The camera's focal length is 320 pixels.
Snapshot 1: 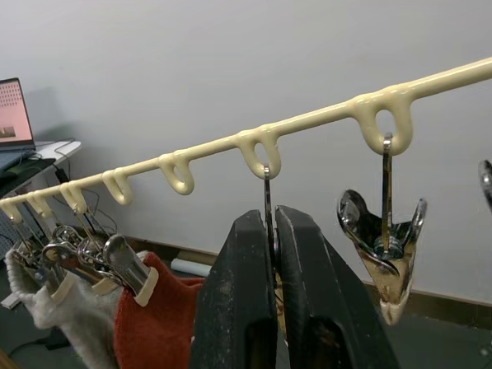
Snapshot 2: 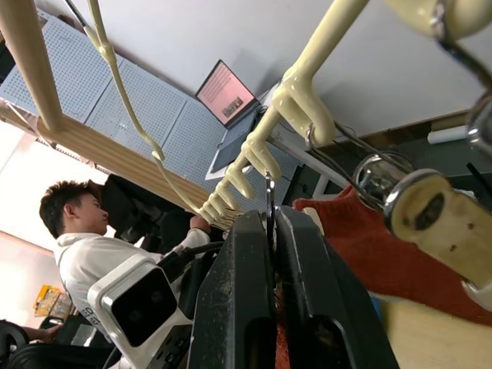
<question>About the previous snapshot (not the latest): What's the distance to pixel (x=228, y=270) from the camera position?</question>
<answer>Around 0.070 meters</answer>
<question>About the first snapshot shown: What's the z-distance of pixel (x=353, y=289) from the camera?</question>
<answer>Around 0.067 meters</answer>
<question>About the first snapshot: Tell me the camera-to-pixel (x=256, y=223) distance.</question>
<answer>Around 0.085 meters</answer>
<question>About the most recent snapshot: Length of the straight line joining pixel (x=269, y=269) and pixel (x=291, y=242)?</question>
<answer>Around 0.011 meters</answer>
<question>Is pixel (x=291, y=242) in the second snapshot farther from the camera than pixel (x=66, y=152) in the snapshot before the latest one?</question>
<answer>No</answer>
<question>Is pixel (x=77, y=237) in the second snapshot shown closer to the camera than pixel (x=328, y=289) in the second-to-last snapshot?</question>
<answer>No</answer>
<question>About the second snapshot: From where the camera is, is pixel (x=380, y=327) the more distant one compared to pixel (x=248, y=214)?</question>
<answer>No</answer>
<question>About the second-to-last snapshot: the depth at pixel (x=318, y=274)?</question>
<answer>Around 0.068 meters</answer>
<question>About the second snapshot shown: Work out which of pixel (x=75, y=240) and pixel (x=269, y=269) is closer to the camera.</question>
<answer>Pixel (x=269, y=269)</answer>
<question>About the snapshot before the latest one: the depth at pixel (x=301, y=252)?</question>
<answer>Around 0.074 meters</answer>
